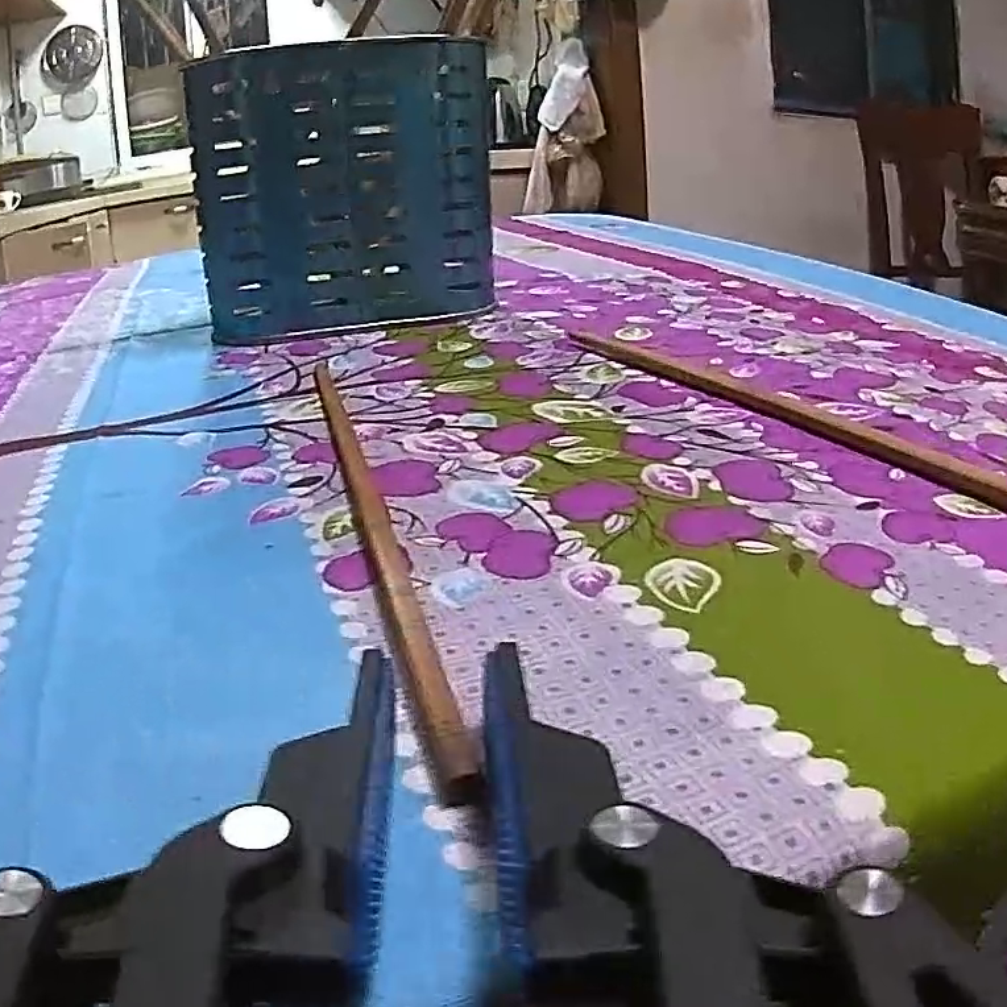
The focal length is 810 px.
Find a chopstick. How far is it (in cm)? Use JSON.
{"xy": [454, 758], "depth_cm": 11.9}
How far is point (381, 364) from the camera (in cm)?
33.0
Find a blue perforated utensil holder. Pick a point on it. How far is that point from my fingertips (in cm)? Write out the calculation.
Where the fingertips would meet: at (431, 668), depth ~ 13.1 cm
Blue perforated utensil holder: at (338, 157), depth ~ 35.4 cm
Forward = object depth - fingertip depth = 35.4 - 13.1 = 22.3 cm
Right of the fingertips ~ -4.3 cm
Down from the fingertips ~ -17.2 cm
Total distance = sqrt(forward**2 + right**2 + down**2) = sqrt(22.3**2 + (-4.3)**2 + (-17.2)**2) = 28.5 cm
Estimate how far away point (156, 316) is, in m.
0.470
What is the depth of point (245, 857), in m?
0.073
